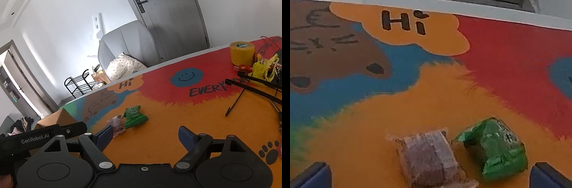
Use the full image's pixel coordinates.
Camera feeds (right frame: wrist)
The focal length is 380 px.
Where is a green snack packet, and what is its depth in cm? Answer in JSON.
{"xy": [493, 151], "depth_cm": 27.2}
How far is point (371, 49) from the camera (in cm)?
38.7
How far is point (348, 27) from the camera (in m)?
0.409
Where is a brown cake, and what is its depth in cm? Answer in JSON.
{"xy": [434, 162], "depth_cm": 26.2}
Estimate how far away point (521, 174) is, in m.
0.298
